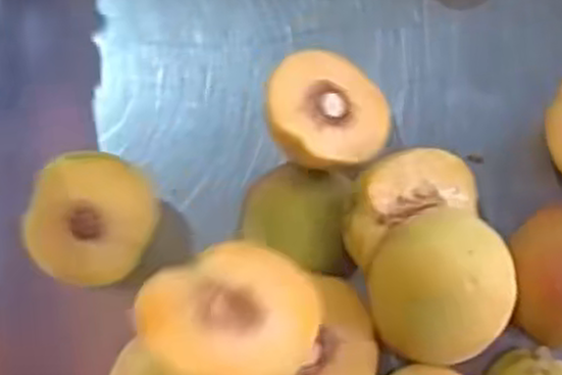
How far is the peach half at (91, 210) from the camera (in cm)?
35.8
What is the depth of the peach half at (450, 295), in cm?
33.3
